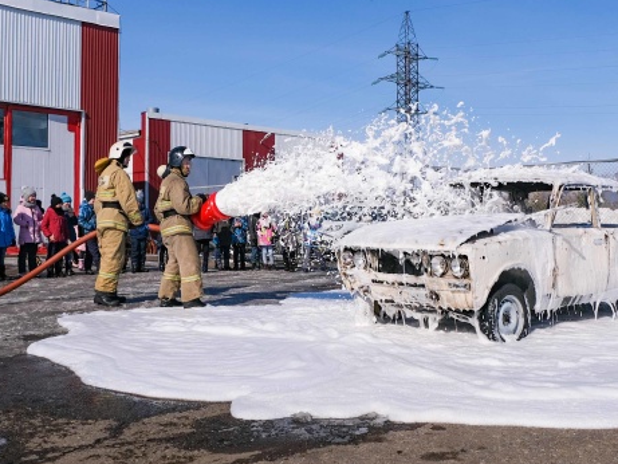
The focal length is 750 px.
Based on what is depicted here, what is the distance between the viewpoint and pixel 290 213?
9.84 meters

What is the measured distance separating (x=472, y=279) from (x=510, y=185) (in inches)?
93.5

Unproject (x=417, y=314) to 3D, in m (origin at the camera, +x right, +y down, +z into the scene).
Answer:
(1.03, 0.78, 7.10)

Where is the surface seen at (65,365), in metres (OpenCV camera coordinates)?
(-1.98, 1.08, 6.15)

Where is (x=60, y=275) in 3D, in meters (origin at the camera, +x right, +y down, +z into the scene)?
(-4.94, 0.87, 15.10)

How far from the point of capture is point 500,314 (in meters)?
6.71

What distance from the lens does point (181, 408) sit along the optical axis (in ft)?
15.8

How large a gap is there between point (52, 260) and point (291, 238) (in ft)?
20.8

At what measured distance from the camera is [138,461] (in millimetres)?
3780

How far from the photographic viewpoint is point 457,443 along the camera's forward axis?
401 centimetres

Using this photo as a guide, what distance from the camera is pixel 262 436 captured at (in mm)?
4177

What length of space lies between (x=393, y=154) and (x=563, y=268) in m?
2.65

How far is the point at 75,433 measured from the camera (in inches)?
168

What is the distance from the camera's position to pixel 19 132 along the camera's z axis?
22893 mm

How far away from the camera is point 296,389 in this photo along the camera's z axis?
5062mm

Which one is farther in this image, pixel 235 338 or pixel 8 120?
pixel 8 120

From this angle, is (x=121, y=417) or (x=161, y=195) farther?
(x=161, y=195)

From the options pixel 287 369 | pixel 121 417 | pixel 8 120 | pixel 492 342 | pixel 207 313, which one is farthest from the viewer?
pixel 8 120

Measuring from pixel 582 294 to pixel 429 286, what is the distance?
2141 millimetres

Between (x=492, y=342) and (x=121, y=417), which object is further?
(x=492, y=342)

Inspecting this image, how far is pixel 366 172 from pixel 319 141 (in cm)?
83

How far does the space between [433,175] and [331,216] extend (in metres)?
1.57

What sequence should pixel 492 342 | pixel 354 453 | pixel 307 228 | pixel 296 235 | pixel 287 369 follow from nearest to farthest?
pixel 354 453 < pixel 287 369 < pixel 492 342 < pixel 307 228 < pixel 296 235
